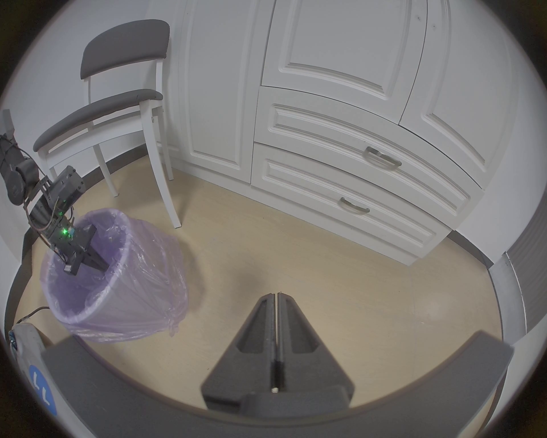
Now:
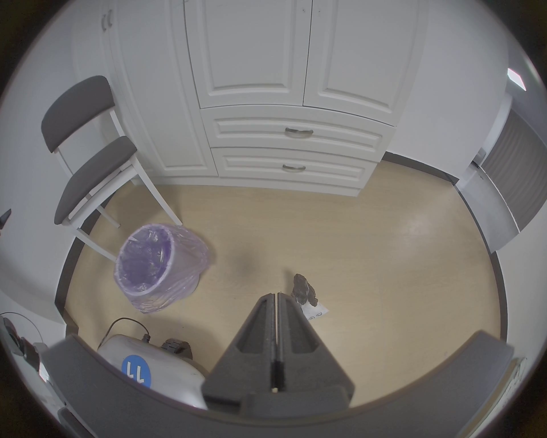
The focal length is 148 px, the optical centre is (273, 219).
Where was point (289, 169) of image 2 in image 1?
[346, 206]
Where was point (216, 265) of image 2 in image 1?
[200, 306]
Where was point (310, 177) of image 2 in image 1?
[368, 225]
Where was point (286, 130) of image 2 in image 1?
[368, 150]
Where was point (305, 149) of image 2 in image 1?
[380, 185]
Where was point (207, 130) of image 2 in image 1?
[258, 117]
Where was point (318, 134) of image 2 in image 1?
[404, 170]
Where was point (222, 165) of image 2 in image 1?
[260, 171]
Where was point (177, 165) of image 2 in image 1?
[205, 153]
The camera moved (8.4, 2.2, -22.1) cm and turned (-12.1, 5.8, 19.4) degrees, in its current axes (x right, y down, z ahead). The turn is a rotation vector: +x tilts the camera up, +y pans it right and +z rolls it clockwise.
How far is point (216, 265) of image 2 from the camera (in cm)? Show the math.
In image 1: (200, 306)
Lens distortion: too large to triangulate
Depth by eye: about 57.6 cm
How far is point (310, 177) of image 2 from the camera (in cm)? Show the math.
In image 1: (368, 225)
Lens distortion: too large to triangulate
Depth by eye: about 72.6 cm
